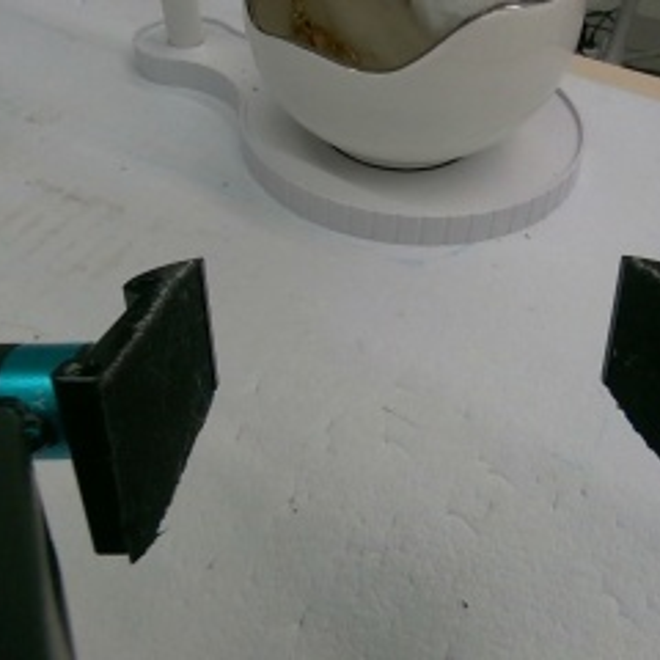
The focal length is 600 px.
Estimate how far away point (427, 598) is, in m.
0.16
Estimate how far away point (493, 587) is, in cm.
16.1
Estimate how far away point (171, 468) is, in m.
0.09
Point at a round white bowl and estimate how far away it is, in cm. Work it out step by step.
Position in the image: (413, 116)
Endpoints: (265, 83), (559, 83)
Size in pixels = 559 - 265 = 294 px
True size ~ 11.6 cm
Depth = focal length * true size / size in pixels = 600 * 11.6 / 294 = 23.7 cm
